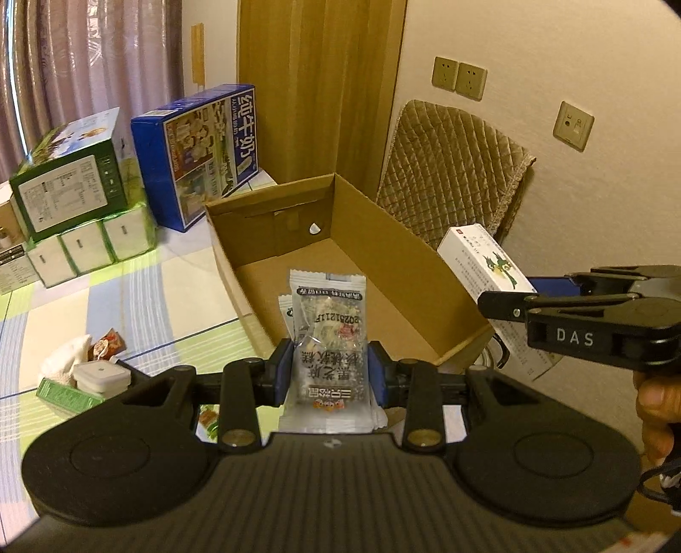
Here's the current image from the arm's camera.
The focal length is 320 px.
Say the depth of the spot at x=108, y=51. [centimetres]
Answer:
83.3 centimetres.
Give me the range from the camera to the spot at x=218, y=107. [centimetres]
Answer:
52.3 centimetres.
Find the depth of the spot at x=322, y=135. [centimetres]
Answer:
84.6 centimetres.
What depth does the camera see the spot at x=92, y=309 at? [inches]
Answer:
15.9 inches.
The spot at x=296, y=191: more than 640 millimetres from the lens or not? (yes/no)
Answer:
No.
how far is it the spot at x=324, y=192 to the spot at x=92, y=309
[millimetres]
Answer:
426 millimetres.
